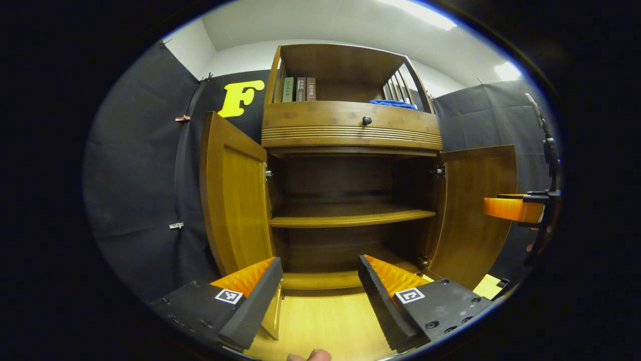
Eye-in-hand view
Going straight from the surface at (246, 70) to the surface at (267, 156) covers 103.7 centimetres.
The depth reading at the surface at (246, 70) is 81.6 centimetres.
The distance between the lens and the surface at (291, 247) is 78.9 centimetres.
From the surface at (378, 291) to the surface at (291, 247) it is 80.4 centimetres.
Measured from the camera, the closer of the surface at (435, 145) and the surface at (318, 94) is the surface at (435, 145).
